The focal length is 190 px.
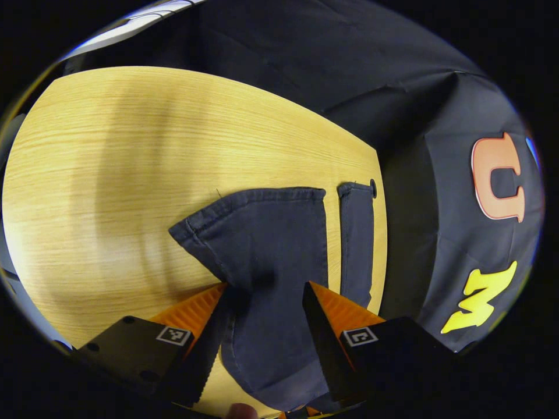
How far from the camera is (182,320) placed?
71 millimetres

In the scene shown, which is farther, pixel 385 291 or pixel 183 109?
pixel 385 291

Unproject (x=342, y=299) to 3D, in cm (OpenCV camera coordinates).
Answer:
(4.3, 6.9, 10.6)

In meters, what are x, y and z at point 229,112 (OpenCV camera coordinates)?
(-0.050, -0.112, 0.161)

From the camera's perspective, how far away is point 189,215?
4.90 inches

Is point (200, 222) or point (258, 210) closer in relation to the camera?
point (200, 222)

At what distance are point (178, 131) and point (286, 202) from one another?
0.433 ft

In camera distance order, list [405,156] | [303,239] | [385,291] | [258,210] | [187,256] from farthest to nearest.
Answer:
[385,291]
[405,156]
[303,239]
[258,210]
[187,256]

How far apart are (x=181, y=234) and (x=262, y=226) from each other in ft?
0.244

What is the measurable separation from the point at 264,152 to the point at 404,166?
0.531 m

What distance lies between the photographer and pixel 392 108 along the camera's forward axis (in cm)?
47.0

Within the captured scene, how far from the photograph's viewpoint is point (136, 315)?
8.6 cm

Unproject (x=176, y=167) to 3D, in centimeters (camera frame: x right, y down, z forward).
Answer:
(-8.0, -3.7, 12.6)

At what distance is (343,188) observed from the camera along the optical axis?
0.301 metres

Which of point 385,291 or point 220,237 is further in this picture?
point 385,291

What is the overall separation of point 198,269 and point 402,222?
62.2cm

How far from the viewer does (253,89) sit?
18.3 cm

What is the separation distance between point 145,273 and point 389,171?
67.7 centimetres

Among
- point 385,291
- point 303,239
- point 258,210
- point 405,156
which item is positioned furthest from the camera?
point 385,291

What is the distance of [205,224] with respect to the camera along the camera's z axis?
0.430 ft

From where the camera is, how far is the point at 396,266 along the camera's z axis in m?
0.548

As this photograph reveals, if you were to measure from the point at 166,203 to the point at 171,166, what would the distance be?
0.109ft

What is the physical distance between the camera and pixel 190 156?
13.5cm
